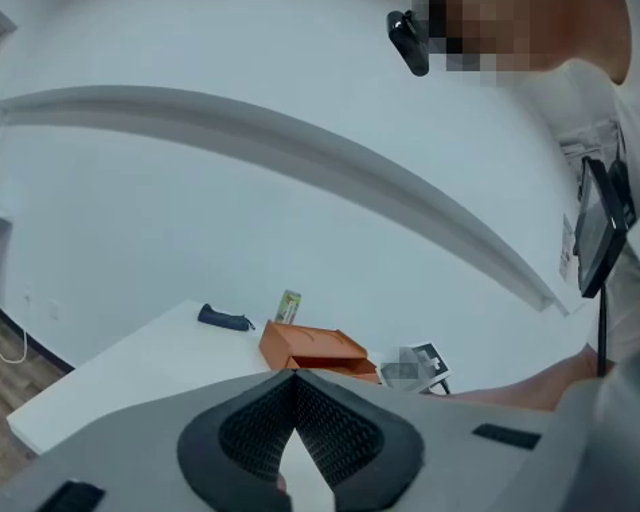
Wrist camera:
- Let me know how far beyond point (135, 339) point (410, 320) sits along the viewing direction.
- Approximately 70.4 centimetres.
- Point to the orange box, then give the depth in centimetres. It may not be in the frame, in which case answer "missing".
- (311, 348), 44.4 centimetres
